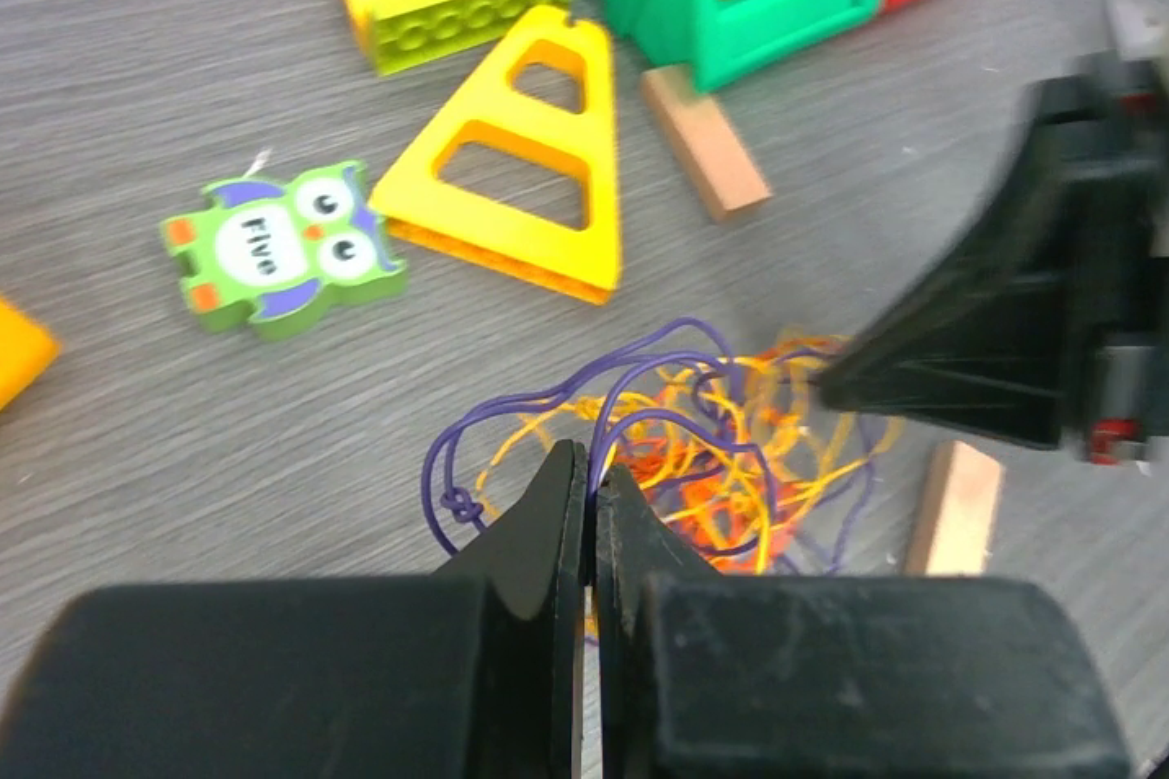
Query: which one is more distant the owl tile at (283, 252) or the small wooden block at (711, 151)
Format: JSON
Result: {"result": "small wooden block"}
Query: Estimate the owl tile at (283, 252)'s real width, not how big it looks in the image. (in centimeters) Format: JSON
Result: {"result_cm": 6.8}
Query: Measure the straight-line distance from the small wooden block at (711, 151) to the owl tile at (283, 252). (in centimeters) Format: JSON
Result: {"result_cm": 18.1}
Query: How long is the small wooden block at (711, 151)? (in centimeters) Format: JSON
Result: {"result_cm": 7.6}
